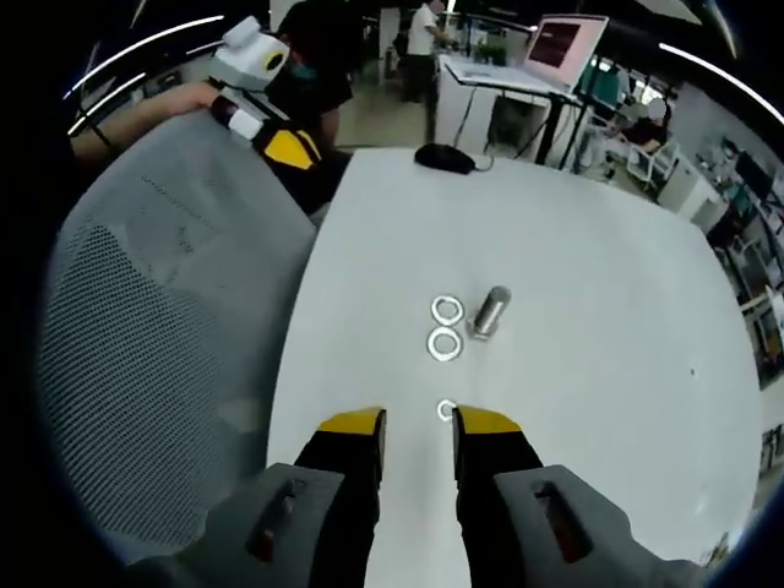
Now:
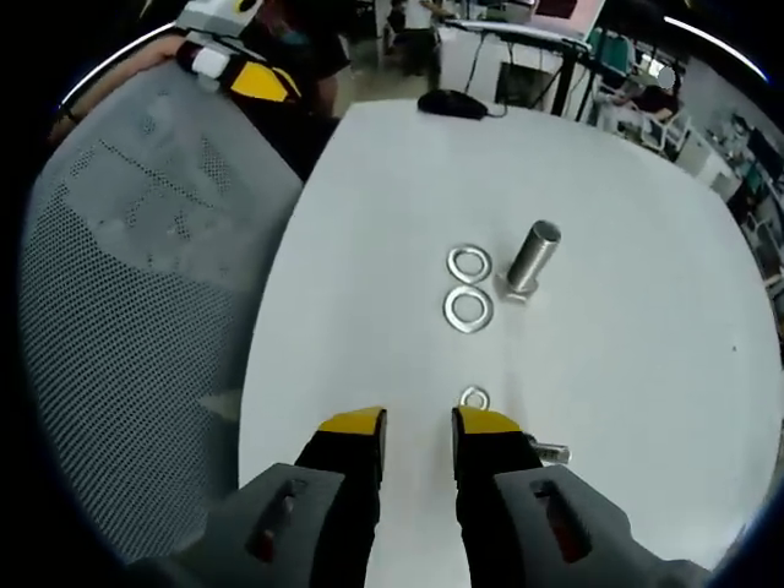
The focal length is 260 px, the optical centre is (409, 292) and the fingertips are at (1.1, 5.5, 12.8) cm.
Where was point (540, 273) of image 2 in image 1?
[500, 318]
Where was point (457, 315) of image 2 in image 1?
[437, 348]
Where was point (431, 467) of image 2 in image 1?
[427, 471]
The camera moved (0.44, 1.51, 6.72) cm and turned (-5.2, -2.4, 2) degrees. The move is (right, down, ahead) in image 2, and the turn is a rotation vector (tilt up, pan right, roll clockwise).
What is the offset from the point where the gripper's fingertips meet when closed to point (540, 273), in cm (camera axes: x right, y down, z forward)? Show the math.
Match in image 1: (500, 318)
Lens distortion: too large to triangulate
Estimated depth ≈ 19.5 cm
Right of the camera ≈ 10.8 cm
Down from the camera ≈ -1.6 cm
From the fingertips = (right, down, depth) - fingertips = (10.8, -1.6, 19.5) - (1.1, 5.5, 12.8) = (9.7, -7.1, 6.7) cm
Is that point where the fingertips would close? no
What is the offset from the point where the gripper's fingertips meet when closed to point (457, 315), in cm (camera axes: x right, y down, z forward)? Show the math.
Match in image 1: (437, 348)
Lens distortion: small
With the camera's turn undone = (437, 348) rotated by (5.2, 2.4, -2) degrees = (449, 323)
Shift in x = 449 - 457 = -8 px, too small to triangulate
Estimated depth ≈ 18.0 cm
Right of the camera = (x - centre x) · depth / focal length = (457 - 409) · 18.0 / 260 = 3.3 cm
Down from the camera = (y - centre y) · depth / focal length = (315 - 292) · 18.0 / 260 = 1.6 cm
From the fingertips = (right, down, depth) - fingertips = (3.3, 1.6, 18.0) - (1.1, 5.5, 12.8) = (2.2, -3.9, 5.2) cm
Is that point where the fingertips would close? no
